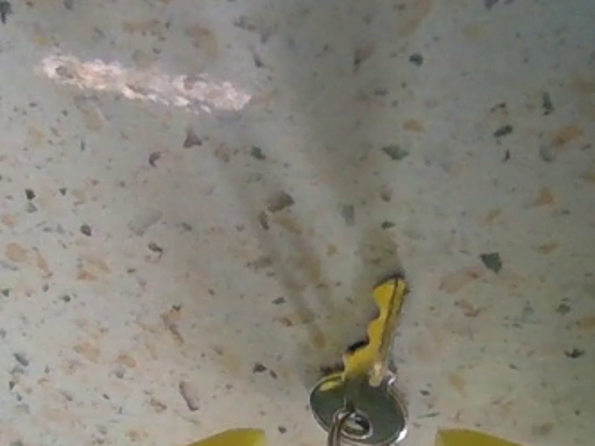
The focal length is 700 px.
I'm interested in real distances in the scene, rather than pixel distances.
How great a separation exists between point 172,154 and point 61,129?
0.047 ft

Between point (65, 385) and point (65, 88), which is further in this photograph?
point (65, 385)

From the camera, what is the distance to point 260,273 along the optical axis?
0.302 feet

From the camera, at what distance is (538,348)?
0.287ft

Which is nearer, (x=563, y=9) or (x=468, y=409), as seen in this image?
(x=563, y=9)

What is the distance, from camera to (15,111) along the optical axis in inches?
3.45

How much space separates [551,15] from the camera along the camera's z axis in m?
0.07

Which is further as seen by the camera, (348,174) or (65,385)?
(65,385)

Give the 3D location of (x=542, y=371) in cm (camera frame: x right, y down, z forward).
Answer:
(3.2, 1.9, 9.0)

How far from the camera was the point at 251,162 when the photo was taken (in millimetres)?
83

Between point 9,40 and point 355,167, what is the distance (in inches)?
1.67

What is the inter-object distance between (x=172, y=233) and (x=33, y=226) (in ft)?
0.07

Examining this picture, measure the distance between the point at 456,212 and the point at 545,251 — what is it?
1.1cm

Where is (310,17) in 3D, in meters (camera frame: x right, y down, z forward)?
(0.001, -0.021, 0.071)

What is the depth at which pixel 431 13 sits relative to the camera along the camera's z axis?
0.07 meters

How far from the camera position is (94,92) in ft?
0.27

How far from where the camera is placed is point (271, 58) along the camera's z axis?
75 millimetres
